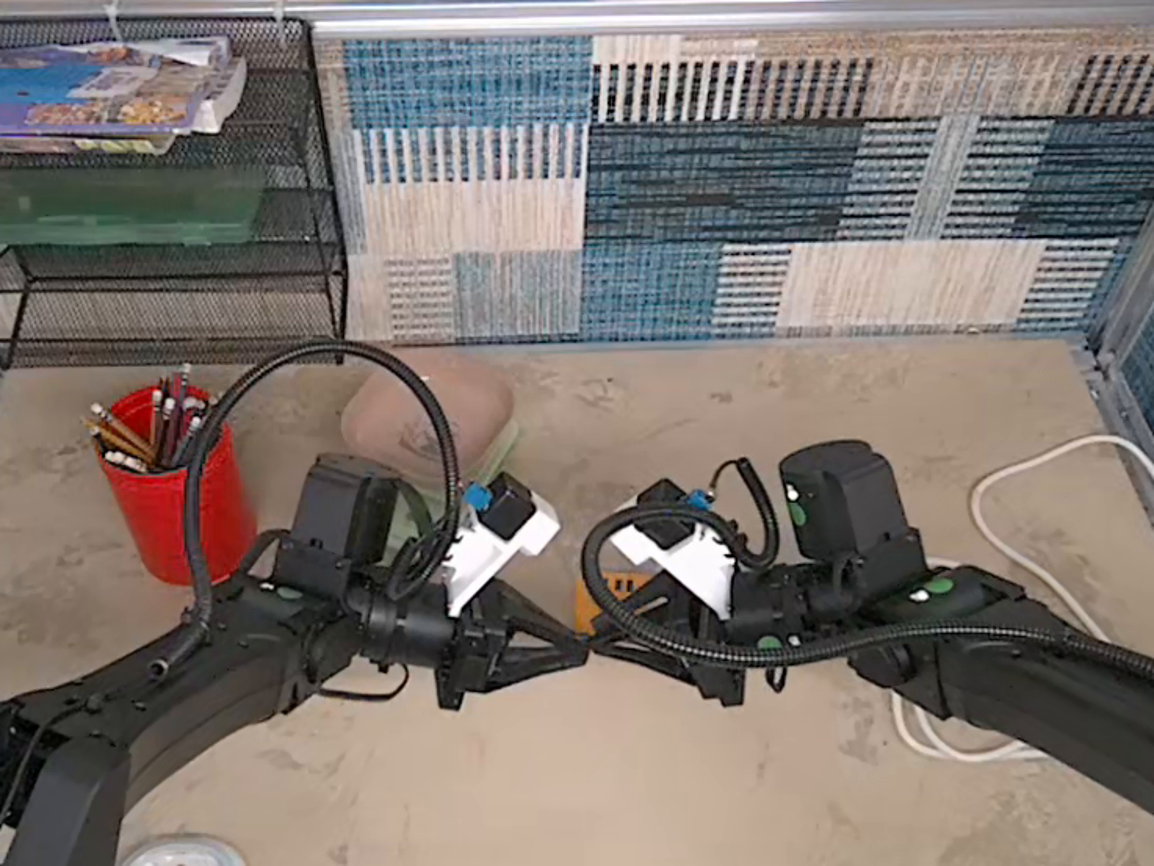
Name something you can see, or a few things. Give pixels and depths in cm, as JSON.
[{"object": "colourful magazine on shelf", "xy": [137, 96], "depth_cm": 83.0}, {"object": "black wire mesh shelf", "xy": [226, 240], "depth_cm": 95.1}]
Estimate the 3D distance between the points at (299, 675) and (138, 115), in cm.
40.9
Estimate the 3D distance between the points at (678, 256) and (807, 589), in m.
0.528
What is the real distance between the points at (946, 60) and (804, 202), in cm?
18.1
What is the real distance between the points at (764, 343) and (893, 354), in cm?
13.1
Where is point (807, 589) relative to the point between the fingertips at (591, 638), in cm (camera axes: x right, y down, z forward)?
13.2, -4.1, -6.9
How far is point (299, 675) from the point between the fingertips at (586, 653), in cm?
22.4
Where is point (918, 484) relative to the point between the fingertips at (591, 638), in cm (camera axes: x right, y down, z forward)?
33.2, -10.1, 30.2
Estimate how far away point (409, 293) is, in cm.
121.9
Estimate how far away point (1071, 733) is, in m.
0.571
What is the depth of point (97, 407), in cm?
95.4
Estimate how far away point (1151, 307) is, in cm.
120.5
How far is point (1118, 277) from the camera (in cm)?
121.1
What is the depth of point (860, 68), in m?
1.038
